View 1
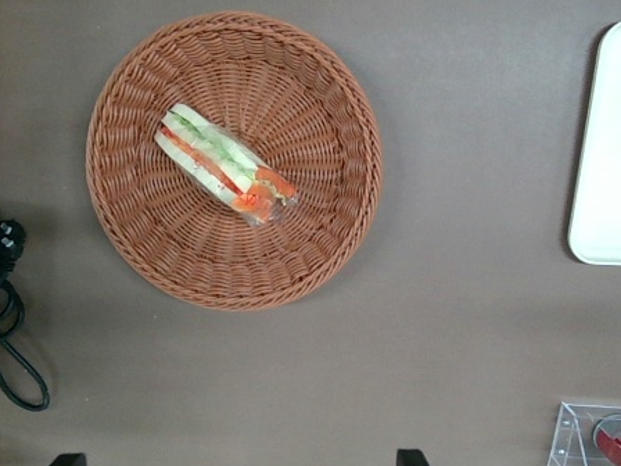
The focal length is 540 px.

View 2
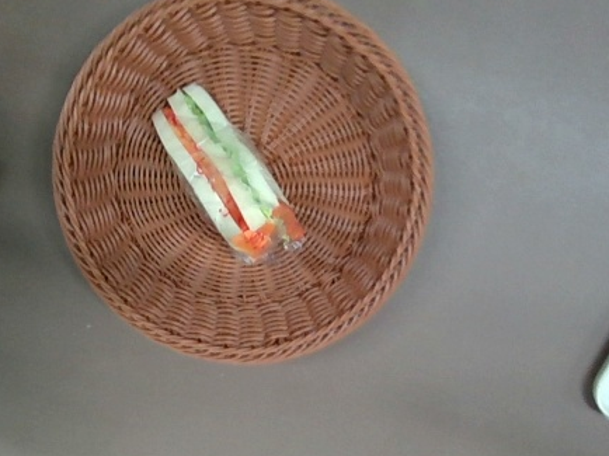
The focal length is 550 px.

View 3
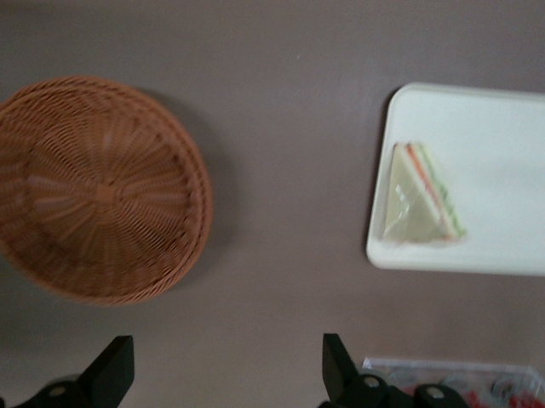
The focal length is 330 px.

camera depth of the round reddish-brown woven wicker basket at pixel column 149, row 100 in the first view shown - 55.7 centimetres.
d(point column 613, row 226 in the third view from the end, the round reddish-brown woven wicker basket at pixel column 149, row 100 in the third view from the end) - 53.1 centimetres.
